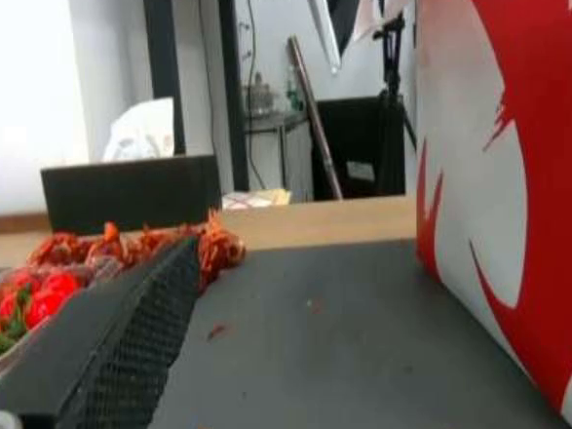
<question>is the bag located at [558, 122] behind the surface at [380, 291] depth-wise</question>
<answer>No</answer>
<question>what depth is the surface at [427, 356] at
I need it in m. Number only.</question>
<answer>0.298</answer>
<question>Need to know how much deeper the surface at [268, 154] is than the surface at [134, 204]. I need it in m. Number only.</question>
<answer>1.061</answer>
